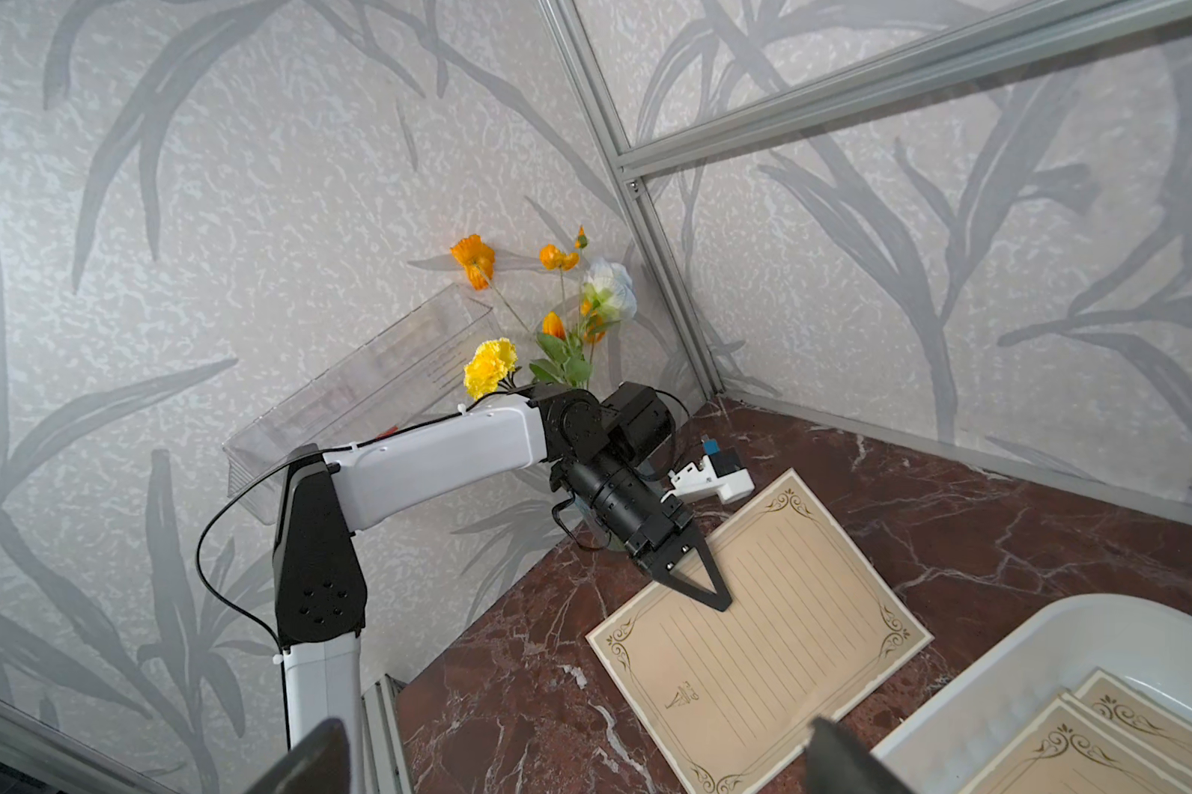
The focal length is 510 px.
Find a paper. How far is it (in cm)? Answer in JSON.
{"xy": [727, 681], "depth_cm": 45.9}
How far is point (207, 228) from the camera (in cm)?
56.4
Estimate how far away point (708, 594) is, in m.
0.47
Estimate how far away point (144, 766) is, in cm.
67.9
